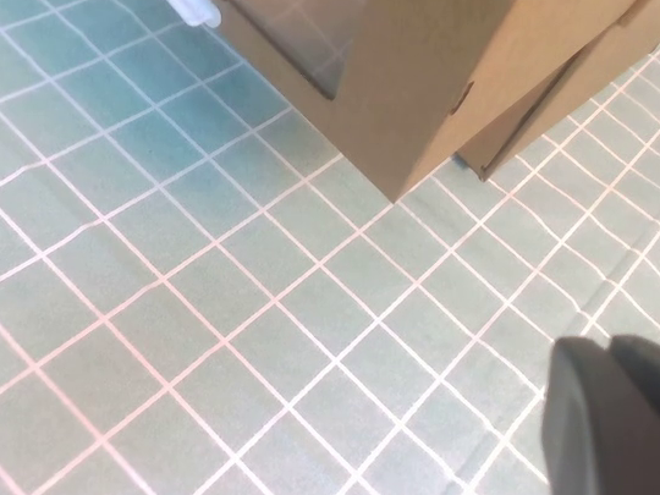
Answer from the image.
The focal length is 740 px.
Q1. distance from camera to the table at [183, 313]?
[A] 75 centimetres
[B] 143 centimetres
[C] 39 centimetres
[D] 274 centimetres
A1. [C]

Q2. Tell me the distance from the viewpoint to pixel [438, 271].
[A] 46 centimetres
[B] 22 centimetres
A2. [A]

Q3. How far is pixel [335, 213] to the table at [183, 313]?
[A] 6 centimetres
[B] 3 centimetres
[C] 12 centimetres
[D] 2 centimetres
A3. [C]

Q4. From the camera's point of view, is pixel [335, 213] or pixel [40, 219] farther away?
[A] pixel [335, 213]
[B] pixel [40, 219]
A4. [A]

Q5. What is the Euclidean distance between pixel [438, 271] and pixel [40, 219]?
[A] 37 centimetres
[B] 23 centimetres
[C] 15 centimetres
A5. [B]

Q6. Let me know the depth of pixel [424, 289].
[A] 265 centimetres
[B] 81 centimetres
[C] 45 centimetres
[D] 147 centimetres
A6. [C]

